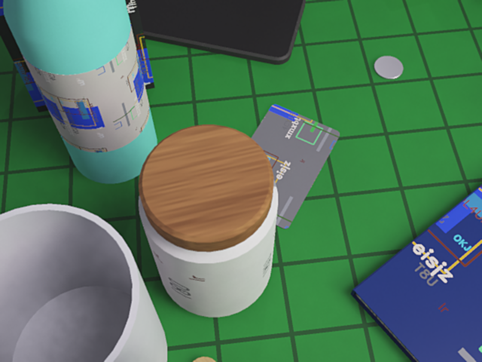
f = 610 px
Work out how far the coin seen at (388, 68) is from the jar seen at (210, 217). -> Approx. 24.2 centimetres
Next, the distance between the spot at (132, 143) and the spot at (131, 180). -> Approx. 3.8 centimetres
Relative to the camera, is the coin seen at (388, 68) nearer than the jar seen at (210, 217)? -> No
distance from camera to the spot at (162, 200)? -> Approx. 28.2 centimetres
Need depth of the spot at (471, 281) from the camera. -> Approx. 36.9 centimetres
Which one is farther, camera-wise: the spot at (132, 143) or the spot at (13, 23)? -> The spot at (132, 143)
If I drew a straight line from the spot at (212, 253) to the spot at (162, 200), how long would it be? -> Approx. 3.4 centimetres
Say which is nearer to the lens: the spot at (212, 253) or the spot at (131, 180). -> The spot at (212, 253)
